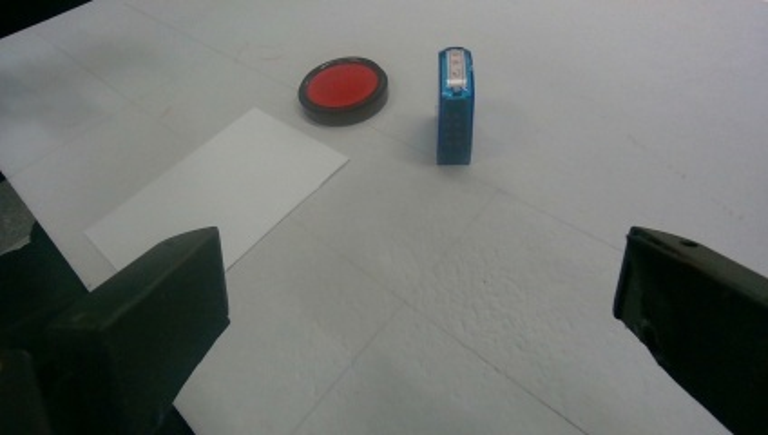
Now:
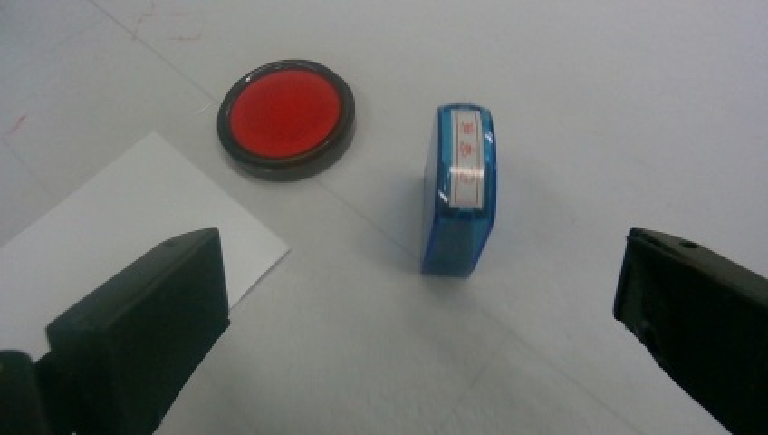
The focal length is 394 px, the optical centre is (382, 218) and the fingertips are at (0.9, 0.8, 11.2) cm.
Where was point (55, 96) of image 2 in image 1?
[188, 96]
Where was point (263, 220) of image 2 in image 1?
[331, 146]
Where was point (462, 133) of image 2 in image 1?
[453, 64]
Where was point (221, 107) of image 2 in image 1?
[301, 84]
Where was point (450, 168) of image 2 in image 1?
[447, 80]
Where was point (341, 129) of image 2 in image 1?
[380, 90]
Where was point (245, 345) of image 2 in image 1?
[323, 209]
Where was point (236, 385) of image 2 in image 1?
[319, 229]
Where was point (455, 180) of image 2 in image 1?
[450, 85]
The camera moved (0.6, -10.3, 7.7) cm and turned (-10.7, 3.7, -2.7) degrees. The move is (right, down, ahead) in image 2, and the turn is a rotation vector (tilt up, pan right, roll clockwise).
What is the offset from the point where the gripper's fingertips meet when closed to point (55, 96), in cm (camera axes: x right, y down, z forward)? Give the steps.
Match in image 1: (188, 96)
Lens distortion: small
Corrected for the turn = (188, 96) rotated by (10.7, -3.7, 2.7) degrees = (145, -8)
Parallax in y = -8 - 96 = -104 px
Pixels from centre = -8 - 218 = -226 px
Depth = (focal length · move down - pixels from centre · move ahead) / parallax = (394 · (-10.3) - (-226) · 7.7) / (-104) = (-4058.2 - (-1740.2)) / (-104) = -2318 / (-104) = 22.3 cm
Right of the camera ≈ -18.7 cm
Down from the camera ≈ -6.9 cm
Offset = (right, down, depth) - fingertips = (-18.7, -6.9, 22.3) - (0.9, 0.8, 11.2) = (-19.6, -7.7, 11.1) cm
Would closing now pinch that exact spot? no
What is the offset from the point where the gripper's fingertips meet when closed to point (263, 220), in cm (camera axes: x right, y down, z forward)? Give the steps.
Match in image 1: (331, 146)
Lens distortion: small
Corrected for the turn = (331, 146) rotated by (10.7, -3.7, 2.7) degrees = (307, 62)
Parallax in y = 62 - 220 = -158 px
Pixels from centre = 62 - 218 = -156 px
Depth = (focal length · move down - pixels from centre · move ahead) / parallax = (394 · (-10.3) - (-156) · 7.7) / (-158) = (-4058.2 - (-1201.2)) / (-158) = -2857 / (-158) = 18.1 cm
Right of the camera = (x - centre x) · depth / focal length = (263 - 382) · 18.1 / 394 = -5.5 cm
Down from the camera = (y - centre y) · depth / focal length = (220 - 218) · 18.1 / 394 = 0.1 cm
Offset = (right, down, depth) - fingertips = (-5.5, 0.1, 18.1) - (0.9, 0.8, 11.2) = (-6.4, -0.7, 6.9) cm
Would closing now pinch that exact spot? no
